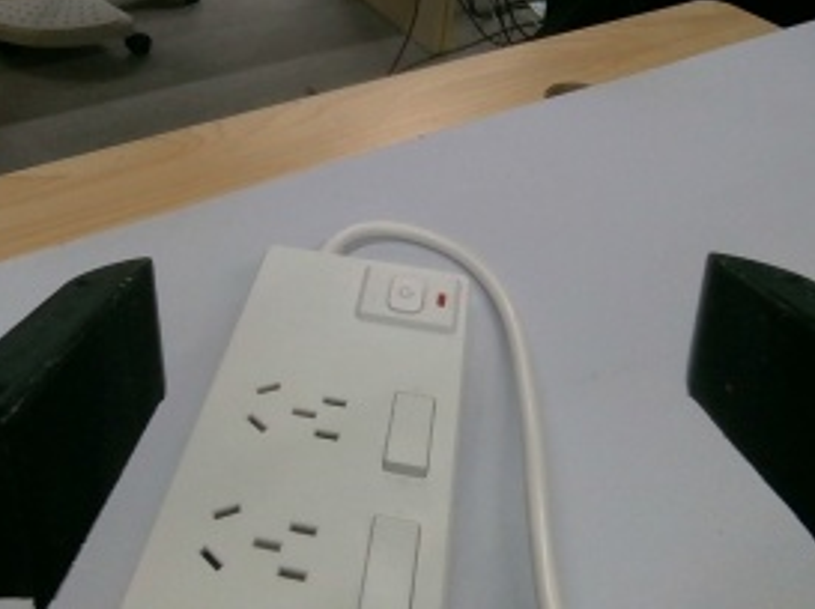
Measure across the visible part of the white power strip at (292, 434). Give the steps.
Physical size ≈ 8.5 cm
Endpoints: (194, 427), (456, 446)
Apparent size = √((456 - 194)² + (446 - 427)²) = 263 px
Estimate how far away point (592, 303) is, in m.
0.290
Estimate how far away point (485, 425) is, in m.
0.243
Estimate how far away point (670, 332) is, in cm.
27.8
